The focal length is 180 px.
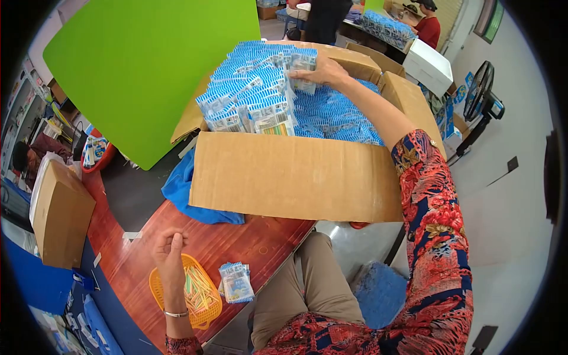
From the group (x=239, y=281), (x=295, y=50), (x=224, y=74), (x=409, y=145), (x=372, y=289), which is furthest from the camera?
(x=372, y=289)

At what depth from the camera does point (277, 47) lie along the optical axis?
13.90 inches

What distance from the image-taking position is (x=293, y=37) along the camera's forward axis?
1507 millimetres

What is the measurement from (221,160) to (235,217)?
0.824 ft

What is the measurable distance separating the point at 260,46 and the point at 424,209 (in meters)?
0.450

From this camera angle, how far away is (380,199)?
0.250 metres

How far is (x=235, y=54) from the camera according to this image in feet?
1.100

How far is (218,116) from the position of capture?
0.954 ft

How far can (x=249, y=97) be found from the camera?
290mm

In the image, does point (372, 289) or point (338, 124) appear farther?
point (372, 289)

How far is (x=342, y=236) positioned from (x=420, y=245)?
993 mm

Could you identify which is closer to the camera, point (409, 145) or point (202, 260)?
point (409, 145)

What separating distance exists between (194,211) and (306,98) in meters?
0.429

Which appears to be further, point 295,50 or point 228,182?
point 295,50

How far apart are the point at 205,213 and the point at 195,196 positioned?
9.42 inches

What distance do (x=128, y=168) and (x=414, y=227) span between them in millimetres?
871

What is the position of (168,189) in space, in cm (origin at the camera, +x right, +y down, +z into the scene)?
(-35.1, 3.8, 50.7)

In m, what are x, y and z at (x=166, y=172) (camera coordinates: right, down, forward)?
(-0.382, -0.018, 0.538)

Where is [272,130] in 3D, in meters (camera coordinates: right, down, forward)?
(-0.012, -0.083, 0.312)

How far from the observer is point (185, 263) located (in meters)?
0.434

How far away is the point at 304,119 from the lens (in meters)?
0.379

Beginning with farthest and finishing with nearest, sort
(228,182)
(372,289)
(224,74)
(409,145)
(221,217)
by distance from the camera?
(372,289), (221,217), (224,74), (228,182), (409,145)

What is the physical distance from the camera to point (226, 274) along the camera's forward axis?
1.402 feet
